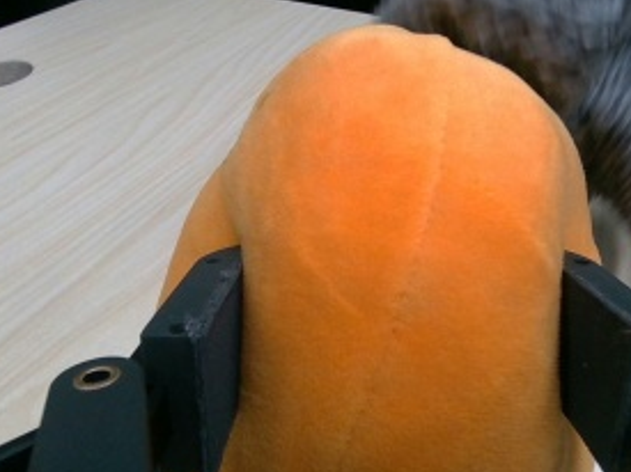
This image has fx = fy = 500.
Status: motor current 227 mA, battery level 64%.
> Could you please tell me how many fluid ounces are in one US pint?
There are 16 US fluid ounces in one US pint.
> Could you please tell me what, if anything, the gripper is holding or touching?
A soft, orange plush object
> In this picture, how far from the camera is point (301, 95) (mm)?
Seen from the camera, point (301, 95) lies at a depth of 87 mm.
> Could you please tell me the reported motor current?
227 mA
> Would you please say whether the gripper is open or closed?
Partly open, with its jaws apart
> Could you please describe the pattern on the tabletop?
The tabletop has a pale, streaky wood-grain pattern.
